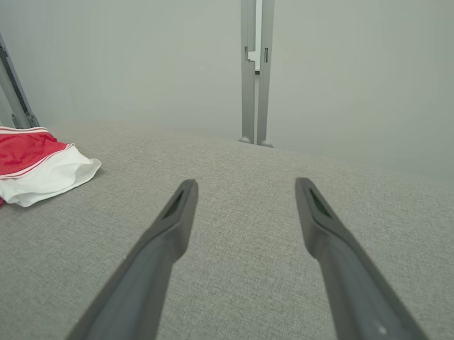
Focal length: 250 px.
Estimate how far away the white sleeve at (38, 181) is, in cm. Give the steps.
Actual size ≈ 12.3 cm
Opposite edges: (3, 198), (90, 158)
Size in pixels = √((90 − 3)² + (198 − 158)²) = 96 px
Depth = focal length × actual size ÷ size in pixels = 250 × 12.3 ÷ 96 = 32.0 cm
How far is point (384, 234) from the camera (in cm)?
25.3
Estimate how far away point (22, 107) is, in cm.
105.2
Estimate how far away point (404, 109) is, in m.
0.571
